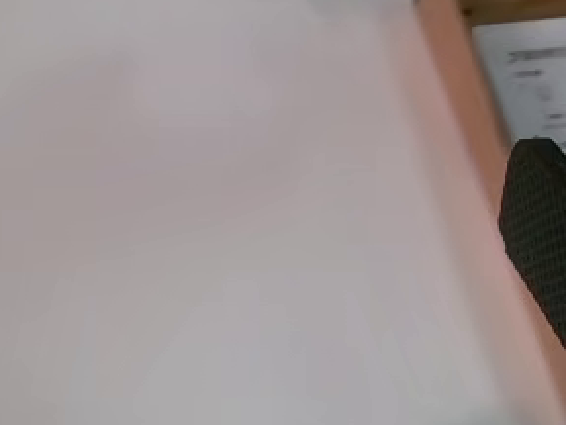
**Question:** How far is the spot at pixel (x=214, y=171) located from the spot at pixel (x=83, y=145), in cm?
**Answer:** 6.2 cm

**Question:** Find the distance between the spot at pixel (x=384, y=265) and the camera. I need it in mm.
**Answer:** 406 mm

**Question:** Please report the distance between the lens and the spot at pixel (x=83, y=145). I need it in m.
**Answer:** 0.390 m

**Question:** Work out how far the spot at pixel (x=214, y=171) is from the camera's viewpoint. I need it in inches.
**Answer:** 15.8 in

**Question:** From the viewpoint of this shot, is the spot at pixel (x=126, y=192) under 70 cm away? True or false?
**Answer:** true

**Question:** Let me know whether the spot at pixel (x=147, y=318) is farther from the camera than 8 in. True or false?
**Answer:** true

